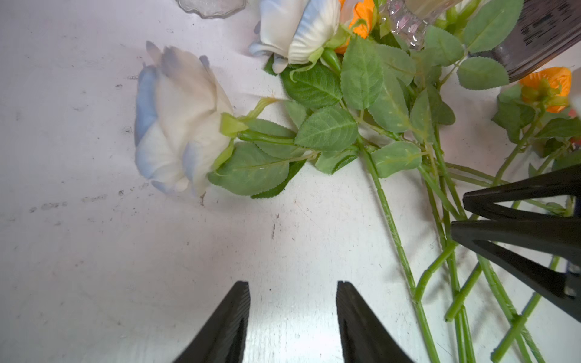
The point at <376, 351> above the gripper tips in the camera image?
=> No.
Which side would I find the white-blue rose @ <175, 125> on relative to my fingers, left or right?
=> Left.
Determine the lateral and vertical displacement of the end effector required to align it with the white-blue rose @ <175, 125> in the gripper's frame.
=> Left: 54 mm and up: 66 mm.
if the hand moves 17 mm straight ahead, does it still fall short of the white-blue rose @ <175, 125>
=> Yes.
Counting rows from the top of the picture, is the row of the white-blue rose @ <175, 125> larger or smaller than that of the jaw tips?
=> Smaller.
